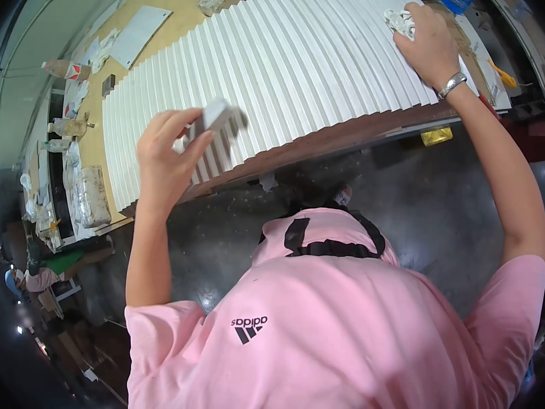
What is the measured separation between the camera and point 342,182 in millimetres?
1256

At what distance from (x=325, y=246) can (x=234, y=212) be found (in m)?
1.17

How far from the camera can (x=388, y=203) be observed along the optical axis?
3.952ft

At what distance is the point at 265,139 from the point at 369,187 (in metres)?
1.15

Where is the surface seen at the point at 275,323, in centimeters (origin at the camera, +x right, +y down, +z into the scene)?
(0.3, 11.4, 17.7)

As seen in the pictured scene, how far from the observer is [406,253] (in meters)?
1.22

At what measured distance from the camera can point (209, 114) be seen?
22.9cm

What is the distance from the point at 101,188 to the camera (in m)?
0.59

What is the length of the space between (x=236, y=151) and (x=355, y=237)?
0.827 feet

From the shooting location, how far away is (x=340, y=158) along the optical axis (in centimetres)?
123.7

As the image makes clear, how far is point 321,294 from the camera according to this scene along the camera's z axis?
0.20 meters

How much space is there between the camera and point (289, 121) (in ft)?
0.82

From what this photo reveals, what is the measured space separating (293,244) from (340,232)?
0.289ft

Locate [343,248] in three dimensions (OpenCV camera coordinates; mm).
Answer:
(115, 72, 323)

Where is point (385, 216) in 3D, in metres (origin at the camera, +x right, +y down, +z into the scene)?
(0.738, 0.085, 1.228)

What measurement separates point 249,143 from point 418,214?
135.9 cm

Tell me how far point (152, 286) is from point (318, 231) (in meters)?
0.30

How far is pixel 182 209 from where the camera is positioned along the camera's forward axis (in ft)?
4.99
